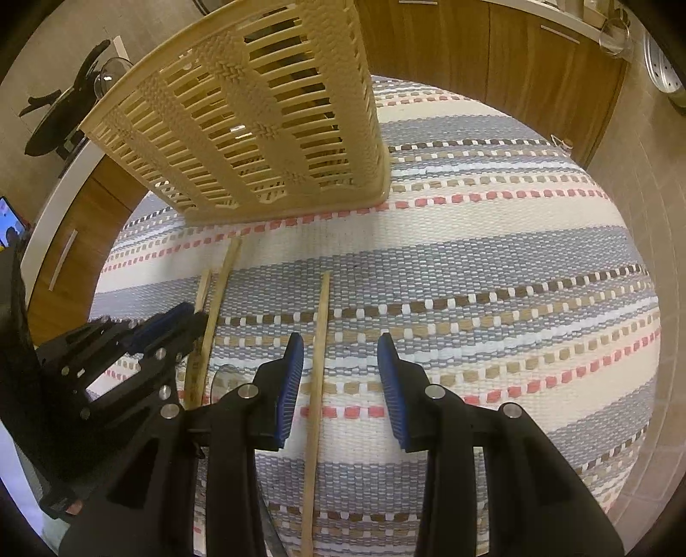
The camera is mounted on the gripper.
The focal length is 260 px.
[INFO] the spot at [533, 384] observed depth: 4.4 in
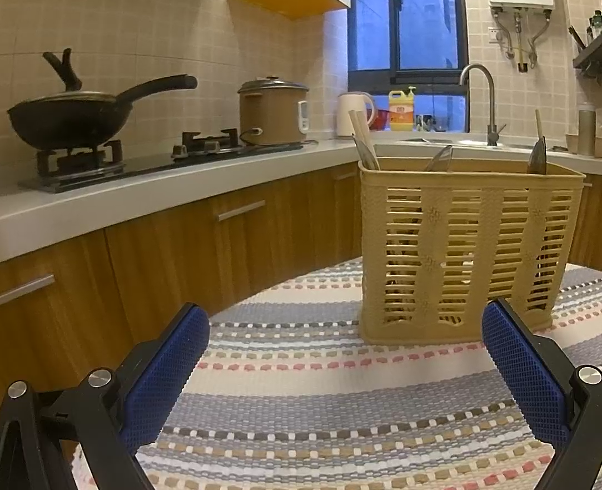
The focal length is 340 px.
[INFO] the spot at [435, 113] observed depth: 65.1 in
